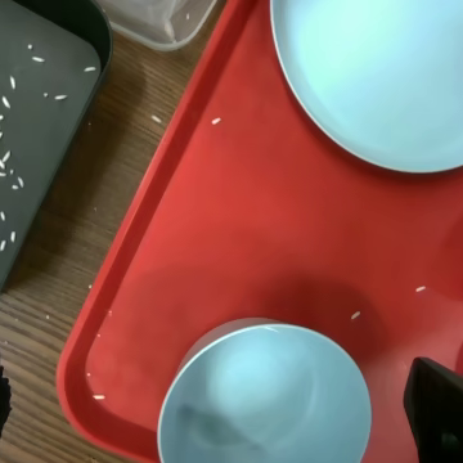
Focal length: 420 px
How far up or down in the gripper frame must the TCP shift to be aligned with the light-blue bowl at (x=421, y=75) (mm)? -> up 47
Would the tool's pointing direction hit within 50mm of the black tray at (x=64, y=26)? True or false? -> false
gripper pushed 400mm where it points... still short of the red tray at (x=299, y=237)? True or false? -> false
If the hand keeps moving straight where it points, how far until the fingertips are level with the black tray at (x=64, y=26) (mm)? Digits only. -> 185
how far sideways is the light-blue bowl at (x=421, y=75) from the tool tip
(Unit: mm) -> right 135
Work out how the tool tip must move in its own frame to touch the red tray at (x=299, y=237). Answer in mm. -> right 59, then down 47, then forward 166
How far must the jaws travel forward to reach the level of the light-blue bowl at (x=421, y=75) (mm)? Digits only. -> 207
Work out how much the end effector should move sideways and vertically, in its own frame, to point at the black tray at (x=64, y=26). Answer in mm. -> left 78, then up 74
